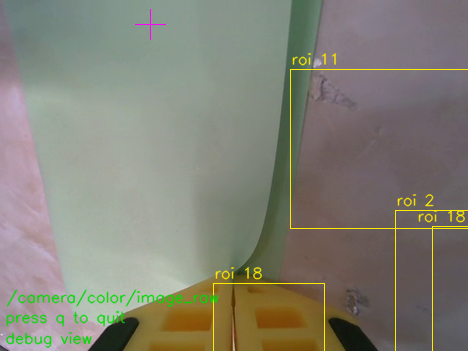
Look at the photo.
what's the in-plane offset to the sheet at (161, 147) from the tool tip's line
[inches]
Left 0.9 inches, up 1.7 inches.
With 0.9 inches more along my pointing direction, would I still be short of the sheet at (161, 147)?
No.
